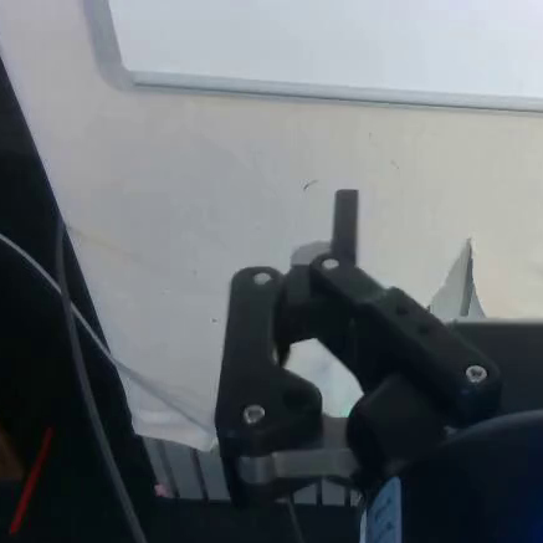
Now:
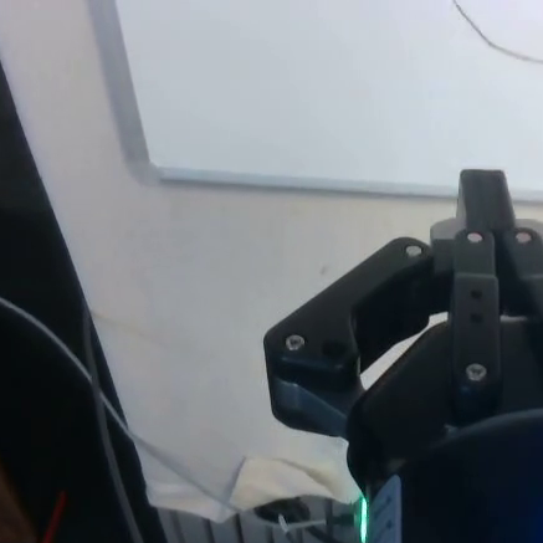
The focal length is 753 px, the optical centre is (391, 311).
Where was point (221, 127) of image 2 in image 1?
[196, 25]
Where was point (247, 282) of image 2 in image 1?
[227, 198]
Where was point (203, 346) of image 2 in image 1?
[184, 266]
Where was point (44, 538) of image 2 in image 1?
[31, 471]
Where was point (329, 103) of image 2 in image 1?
out of view
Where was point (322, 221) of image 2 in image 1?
[302, 131]
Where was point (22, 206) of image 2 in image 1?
out of view
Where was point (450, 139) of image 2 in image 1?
[434, 40]
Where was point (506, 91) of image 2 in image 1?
out of view
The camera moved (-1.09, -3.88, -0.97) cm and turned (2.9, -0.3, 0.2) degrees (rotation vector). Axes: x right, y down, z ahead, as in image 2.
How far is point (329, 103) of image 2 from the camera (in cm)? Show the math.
In image 1: out of view, so can't triangulate
Depth by eye ≈ 54.9 cm
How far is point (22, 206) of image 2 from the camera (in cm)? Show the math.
In image 1: out of view, so can't triangulate
Depth by eye ≈ 70.3 cm
